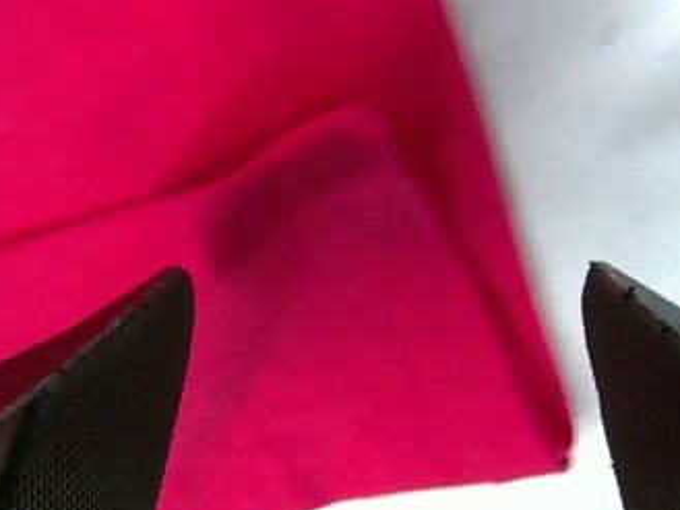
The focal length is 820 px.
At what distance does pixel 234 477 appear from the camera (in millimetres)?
228

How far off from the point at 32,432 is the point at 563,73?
0.116 metres

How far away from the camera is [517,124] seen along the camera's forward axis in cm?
16.5

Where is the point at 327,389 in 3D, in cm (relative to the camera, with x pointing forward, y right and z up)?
(20.6, -0.3, -3.3)

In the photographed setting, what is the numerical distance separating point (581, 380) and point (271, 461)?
8.4cm

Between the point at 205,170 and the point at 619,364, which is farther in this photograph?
the point at 205,170

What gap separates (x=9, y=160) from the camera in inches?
7.31

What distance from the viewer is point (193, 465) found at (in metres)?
0.227

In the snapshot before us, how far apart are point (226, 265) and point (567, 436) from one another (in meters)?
0.096

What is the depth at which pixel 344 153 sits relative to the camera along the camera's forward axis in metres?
0.165

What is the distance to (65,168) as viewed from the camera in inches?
7.28

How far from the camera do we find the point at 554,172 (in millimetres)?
170

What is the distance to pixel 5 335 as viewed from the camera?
0.704ft

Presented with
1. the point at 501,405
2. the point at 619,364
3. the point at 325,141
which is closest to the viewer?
the point at 619,364

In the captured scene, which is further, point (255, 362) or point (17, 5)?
point (255, 362)

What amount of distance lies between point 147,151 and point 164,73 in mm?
19

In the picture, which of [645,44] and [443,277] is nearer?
[645,44]

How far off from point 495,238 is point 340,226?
0.112 feet

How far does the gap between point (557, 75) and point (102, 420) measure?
10.5cm

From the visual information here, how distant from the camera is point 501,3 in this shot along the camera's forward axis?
0.151 metres

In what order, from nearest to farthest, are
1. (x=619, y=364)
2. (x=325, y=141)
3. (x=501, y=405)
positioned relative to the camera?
(x=619, y=364), (x=325, y=141), (x=501, y=405)

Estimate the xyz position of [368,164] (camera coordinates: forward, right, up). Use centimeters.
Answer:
(16.6, 0.6, 1.9)

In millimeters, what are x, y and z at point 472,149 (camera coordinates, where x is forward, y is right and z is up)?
(168, 28, 22)
